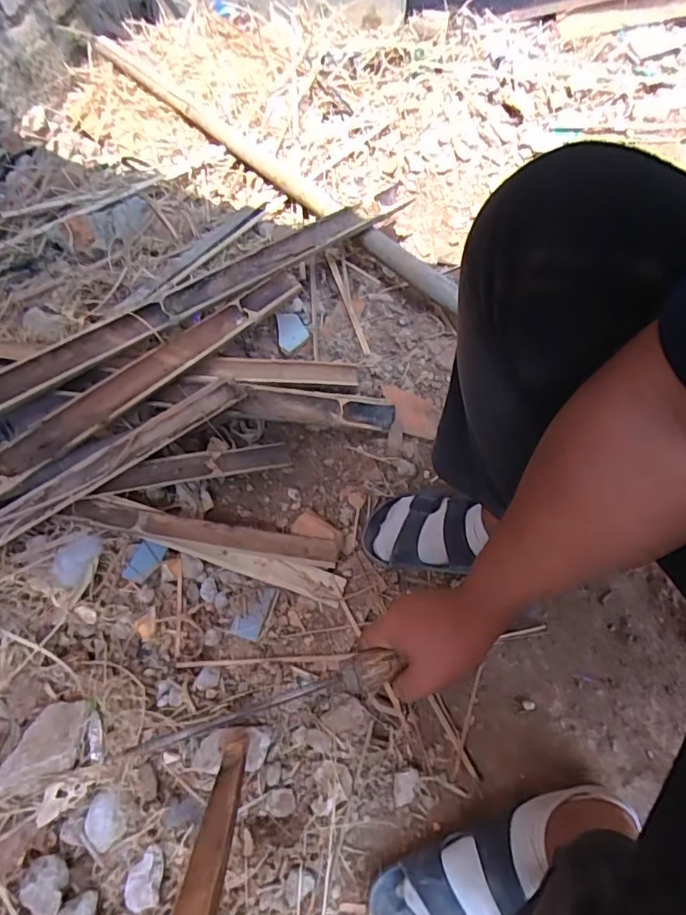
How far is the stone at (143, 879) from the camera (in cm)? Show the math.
Edge pixels: (151, 845), (139, 914)
Physical span: about 7.1 cm
Apparent span = sqrt((151 - 139)^2 + (914 - 845)^2) = 70 px
Focal length: about 520 px
Depth = focal length * physical span / apparent span = 520 * 7.1 / 70 = 52.7 cm
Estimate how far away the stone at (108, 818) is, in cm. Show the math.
Edge pixels: (103, 791), (103, 853)
Physical span: about 6.5 cm
Apparent span = 853 - 791 = 62 px
Depth = focal length * physical span / apparent span = 520 * 6.5 / 62 = 54.5 cm
